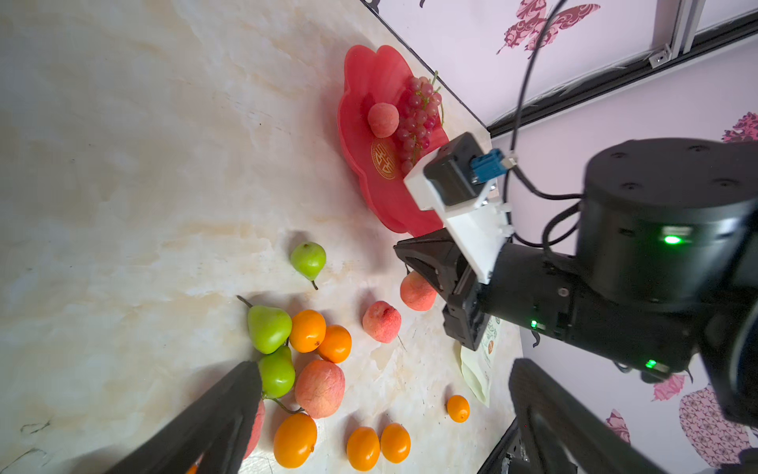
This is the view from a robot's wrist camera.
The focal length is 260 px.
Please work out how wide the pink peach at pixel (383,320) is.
4.1 centimeters
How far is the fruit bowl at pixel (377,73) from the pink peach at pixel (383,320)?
29.5 centimeters
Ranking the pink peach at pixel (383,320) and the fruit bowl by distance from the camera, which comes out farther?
the fruit bowl
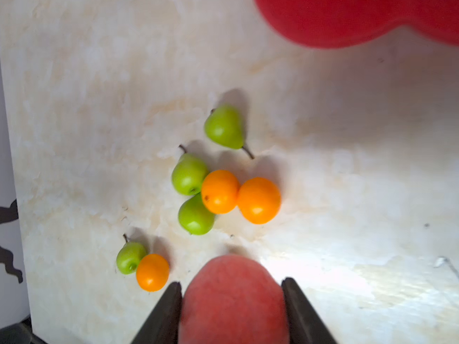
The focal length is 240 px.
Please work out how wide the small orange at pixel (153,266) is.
3.1 centimeters
